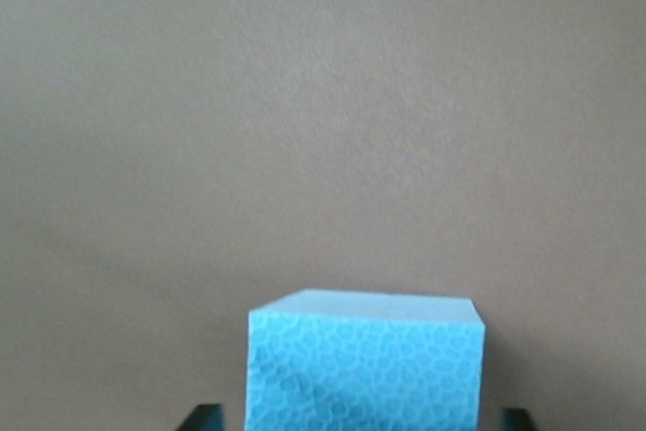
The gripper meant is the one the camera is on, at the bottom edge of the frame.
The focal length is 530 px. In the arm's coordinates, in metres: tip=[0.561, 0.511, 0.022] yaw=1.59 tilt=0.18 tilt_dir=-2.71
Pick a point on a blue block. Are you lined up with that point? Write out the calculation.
Blue block: pixel (361, 420)
Going straight down, the gripper lands at: (367, 423)
Error right in the picture ≈ 0.003 m
Error up in the picture ≈ 0.011 m
Picture right, in the arm's axes = (cos(yaw), sin(yaw)) = (cos(1.59), sin(1.59)) = (-0.019, 1.000)
Picture up, in the arm's axes = (-sin(yaw), cos(yaw)) = (-1.000, -0.019)
Move = error right · picture right + error up · picture up = 0.003 · (-0.019, 1.000) + 0.011 · (-1.000, -0.019) = (-0.011, 0.003) m
Goal = tip + move = (0.561, 0.511) + (-0.011, 0.003) = (0.550, 0.514) m
Length of the move = √((-0.011)² + 0.003²) = 0.011 m
Lined up (within 0.02 m)? 0.011 < 0.02, so yes
